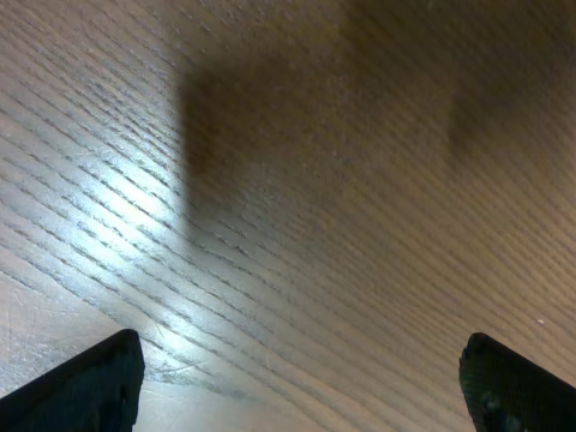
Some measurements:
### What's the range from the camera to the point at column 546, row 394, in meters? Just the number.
0.064

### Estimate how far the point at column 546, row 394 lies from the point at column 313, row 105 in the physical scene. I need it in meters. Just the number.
0.098

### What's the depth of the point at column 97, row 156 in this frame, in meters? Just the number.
0.126

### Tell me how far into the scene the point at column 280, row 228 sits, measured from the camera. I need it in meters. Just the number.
0.141

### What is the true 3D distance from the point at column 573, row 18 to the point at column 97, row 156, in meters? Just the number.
0.162

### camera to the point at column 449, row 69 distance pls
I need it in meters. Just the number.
0.127

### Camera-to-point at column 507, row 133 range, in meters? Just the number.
0.137

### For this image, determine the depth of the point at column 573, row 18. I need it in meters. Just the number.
0.125

